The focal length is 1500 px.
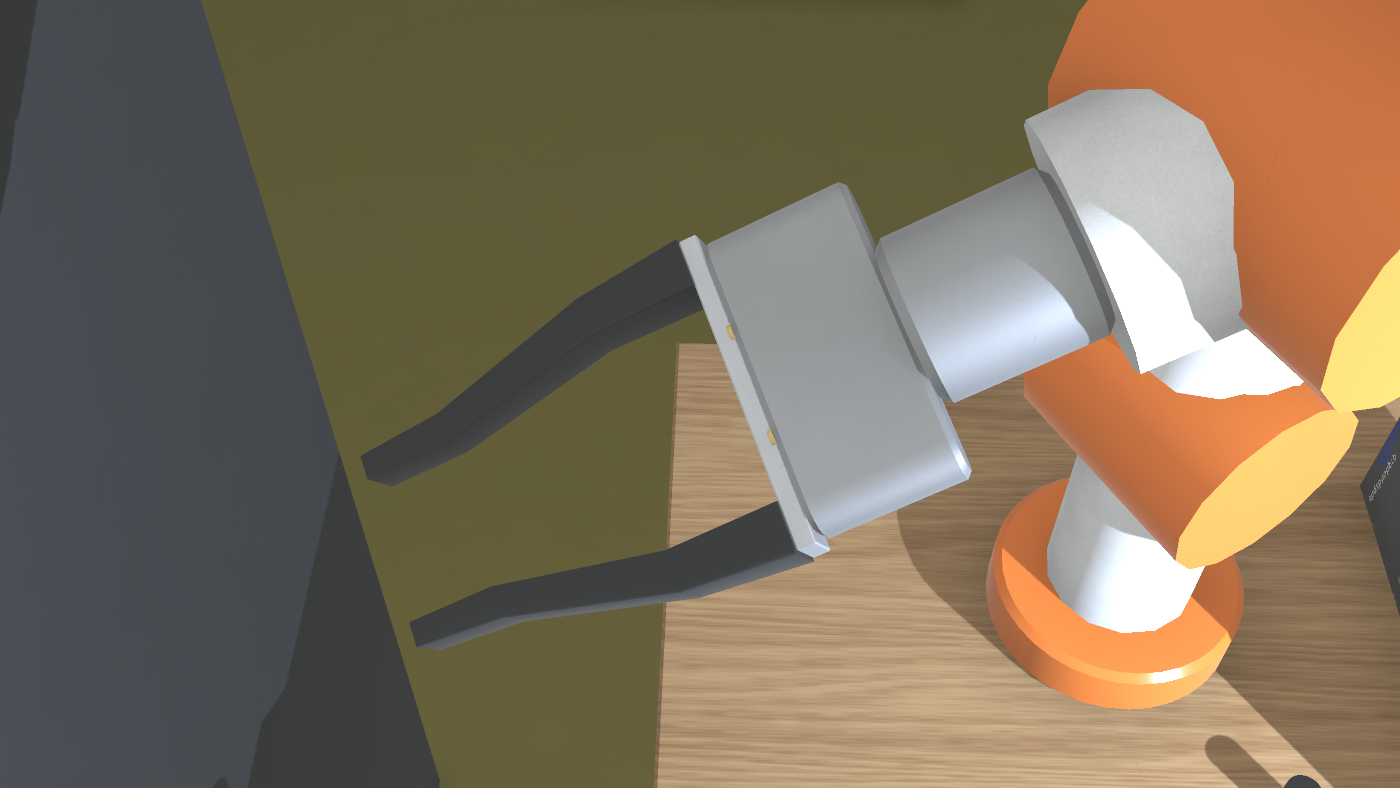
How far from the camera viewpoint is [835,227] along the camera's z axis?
43.0 centimetres

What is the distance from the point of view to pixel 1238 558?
0.85 m

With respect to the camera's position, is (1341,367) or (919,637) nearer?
(1341,367)

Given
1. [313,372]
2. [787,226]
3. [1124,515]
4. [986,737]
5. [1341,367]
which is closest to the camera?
[1341,367]

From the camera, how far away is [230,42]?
88.59 inches

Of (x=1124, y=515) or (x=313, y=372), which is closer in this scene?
(x=1124, y=515)

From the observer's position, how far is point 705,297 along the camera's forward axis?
0.44 meters

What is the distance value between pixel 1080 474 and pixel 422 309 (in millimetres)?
1296

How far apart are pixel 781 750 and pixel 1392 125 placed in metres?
0.51

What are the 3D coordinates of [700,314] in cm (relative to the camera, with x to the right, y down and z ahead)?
(0.1, -10.1, 189.9)

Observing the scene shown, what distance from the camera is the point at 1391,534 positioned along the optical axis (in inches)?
33.12

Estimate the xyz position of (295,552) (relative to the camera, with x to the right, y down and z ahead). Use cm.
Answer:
(-26.3, 10.3, 97.3)

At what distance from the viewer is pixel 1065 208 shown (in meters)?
0.40

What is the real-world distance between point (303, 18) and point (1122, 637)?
1856 mm

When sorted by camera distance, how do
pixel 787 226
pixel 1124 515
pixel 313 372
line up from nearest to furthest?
pixel 787 226 < pixel 1124 515 < pixel 313 372

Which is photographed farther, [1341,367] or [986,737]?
[986,737]

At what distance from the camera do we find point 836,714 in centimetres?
79.1

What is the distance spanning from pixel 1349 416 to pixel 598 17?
1790 mm

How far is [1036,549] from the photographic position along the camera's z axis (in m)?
0.81

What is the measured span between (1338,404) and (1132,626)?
408 mm

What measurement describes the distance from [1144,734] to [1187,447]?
8.27 inches

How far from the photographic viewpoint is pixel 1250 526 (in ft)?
2.27

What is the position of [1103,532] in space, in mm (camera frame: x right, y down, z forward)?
(198, 68, 734)
